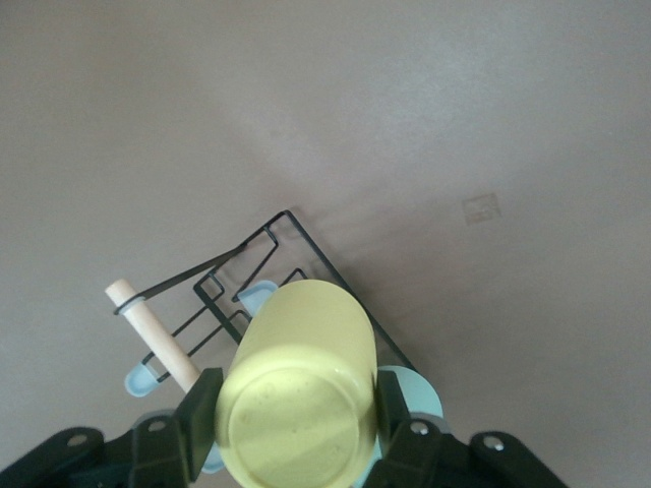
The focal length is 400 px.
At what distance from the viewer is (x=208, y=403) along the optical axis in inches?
5.28

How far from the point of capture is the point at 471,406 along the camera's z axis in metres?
0.38

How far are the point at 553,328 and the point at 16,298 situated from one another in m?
0.58

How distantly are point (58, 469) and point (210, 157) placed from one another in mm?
323

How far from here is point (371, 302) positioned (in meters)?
0.38

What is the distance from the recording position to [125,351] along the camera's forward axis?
440 millimetres

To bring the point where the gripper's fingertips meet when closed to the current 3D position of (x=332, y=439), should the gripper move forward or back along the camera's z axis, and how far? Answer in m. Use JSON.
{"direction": "back", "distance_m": 0.033}

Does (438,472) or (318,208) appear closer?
(438,472)

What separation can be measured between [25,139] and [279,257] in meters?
0.30

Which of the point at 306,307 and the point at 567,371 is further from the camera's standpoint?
the point at 567,371

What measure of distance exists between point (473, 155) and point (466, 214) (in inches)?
2.02

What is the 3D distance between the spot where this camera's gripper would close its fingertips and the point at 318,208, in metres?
0.23

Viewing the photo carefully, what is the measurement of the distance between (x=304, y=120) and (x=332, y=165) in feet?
0.16

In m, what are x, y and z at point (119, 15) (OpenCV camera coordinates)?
(-0.199, -0.220, 0.372)

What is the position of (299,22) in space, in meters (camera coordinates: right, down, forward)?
(-0.025, -0.196, 0.344)

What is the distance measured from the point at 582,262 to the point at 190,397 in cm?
34.0

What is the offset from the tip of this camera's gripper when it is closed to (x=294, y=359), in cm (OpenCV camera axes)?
(0.0, -2.2, -3.3)

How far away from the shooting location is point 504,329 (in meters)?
0.36

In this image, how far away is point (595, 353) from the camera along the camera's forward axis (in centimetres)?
35.1

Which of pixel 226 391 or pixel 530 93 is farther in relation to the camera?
pixel 530 93

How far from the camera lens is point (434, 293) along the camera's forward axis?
1.206ft

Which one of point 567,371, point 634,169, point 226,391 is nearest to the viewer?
point 226,391

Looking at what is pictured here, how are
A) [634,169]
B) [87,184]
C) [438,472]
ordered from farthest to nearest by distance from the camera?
[87,184]
[634,169]
[438,472]

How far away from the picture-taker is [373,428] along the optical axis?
0.13 metres

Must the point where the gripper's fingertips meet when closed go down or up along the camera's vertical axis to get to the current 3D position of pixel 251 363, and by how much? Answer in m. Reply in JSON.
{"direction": "up", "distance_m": 0.020}

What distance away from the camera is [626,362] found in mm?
348

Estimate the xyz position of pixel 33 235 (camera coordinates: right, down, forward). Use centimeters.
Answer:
(-32.9, -1.1, 43.4)
